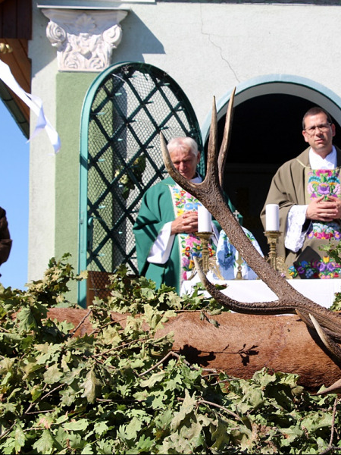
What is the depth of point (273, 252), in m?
5.504
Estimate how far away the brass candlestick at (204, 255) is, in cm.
547.3
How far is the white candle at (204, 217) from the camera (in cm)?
558.6
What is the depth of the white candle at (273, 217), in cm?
554.7
